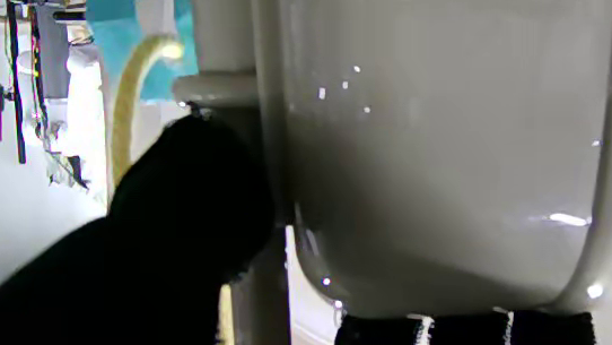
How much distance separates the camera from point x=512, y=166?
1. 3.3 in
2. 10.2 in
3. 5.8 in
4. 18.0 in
1. 3.3 in
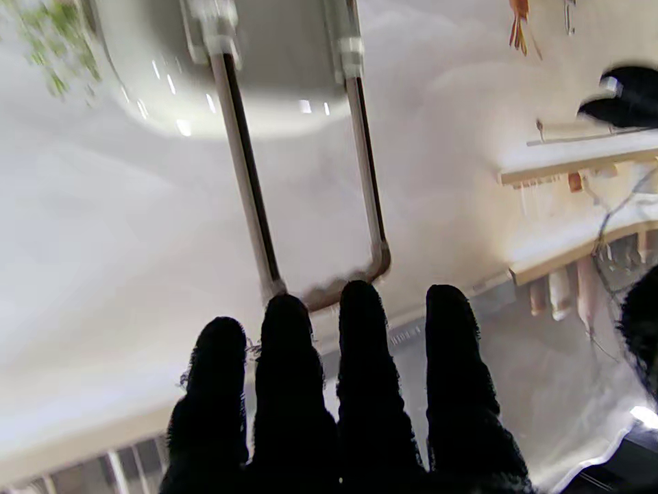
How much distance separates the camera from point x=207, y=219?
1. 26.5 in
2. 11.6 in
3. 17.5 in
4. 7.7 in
3. 17.5 in
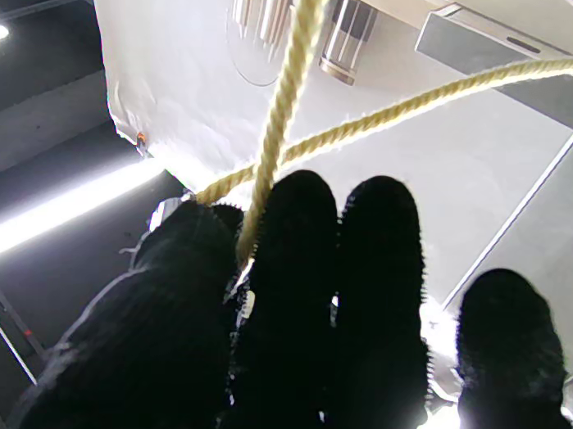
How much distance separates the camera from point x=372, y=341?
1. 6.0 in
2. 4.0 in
2. 4.0 in
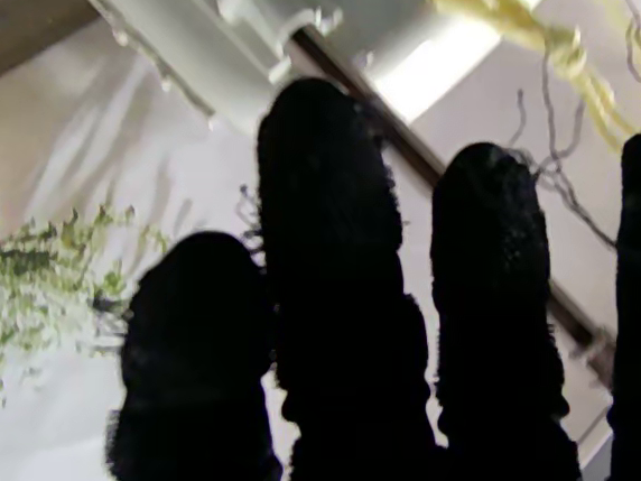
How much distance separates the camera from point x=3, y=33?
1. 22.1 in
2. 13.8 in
1. 22.1 in
